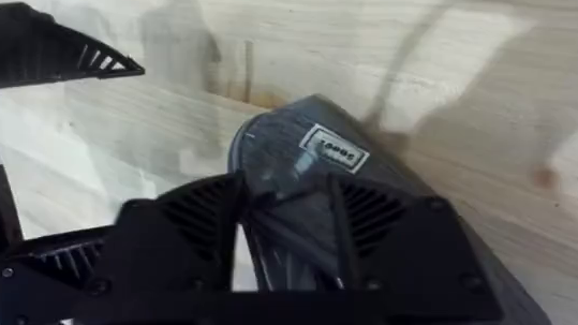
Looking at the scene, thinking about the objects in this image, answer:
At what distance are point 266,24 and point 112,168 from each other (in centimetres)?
22.7

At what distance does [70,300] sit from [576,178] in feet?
0.940

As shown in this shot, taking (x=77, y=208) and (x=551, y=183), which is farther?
(x=77, y=208)

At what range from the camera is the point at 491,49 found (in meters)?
0.213

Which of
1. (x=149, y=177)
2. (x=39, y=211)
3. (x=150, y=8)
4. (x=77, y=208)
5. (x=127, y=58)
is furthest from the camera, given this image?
(x=39, y=211)

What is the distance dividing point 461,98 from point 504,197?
63mm

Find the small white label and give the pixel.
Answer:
(332, 151)

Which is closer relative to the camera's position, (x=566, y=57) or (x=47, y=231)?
(x=566, y=57)

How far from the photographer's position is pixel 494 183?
23.0cm

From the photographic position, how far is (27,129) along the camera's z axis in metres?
0.445

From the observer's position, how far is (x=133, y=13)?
1.070ft

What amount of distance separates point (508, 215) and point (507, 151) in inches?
1.49

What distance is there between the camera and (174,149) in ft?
1.129

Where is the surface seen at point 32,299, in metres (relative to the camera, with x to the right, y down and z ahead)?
(-0.144, 0.077, 0.220)

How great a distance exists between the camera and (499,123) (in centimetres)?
22.1

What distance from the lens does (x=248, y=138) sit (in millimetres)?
230

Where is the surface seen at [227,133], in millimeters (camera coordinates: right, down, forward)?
(-49, -23, 311)

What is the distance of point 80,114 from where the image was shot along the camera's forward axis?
15.47 inches
